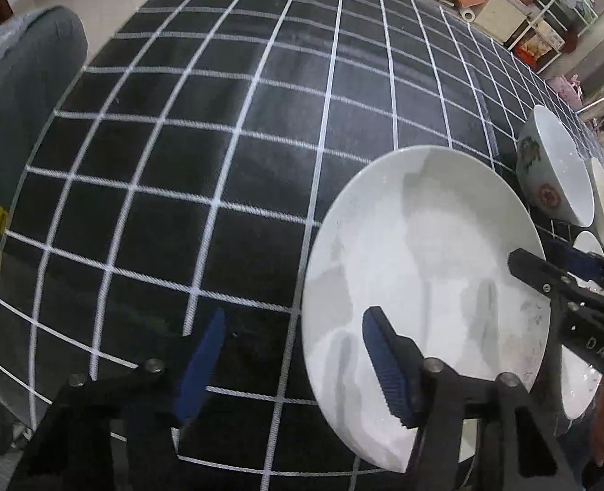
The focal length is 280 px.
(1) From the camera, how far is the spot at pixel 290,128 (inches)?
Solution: approx. 6.4 in
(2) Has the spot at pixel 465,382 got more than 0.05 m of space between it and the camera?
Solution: yes
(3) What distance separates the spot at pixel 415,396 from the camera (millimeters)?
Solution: approx. 65 mm
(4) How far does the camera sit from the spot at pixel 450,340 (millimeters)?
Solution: approx. 144 mm
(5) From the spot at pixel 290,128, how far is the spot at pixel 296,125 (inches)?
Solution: approx. 0.2 in
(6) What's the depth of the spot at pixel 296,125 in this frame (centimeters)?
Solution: approx. 16.4 cm
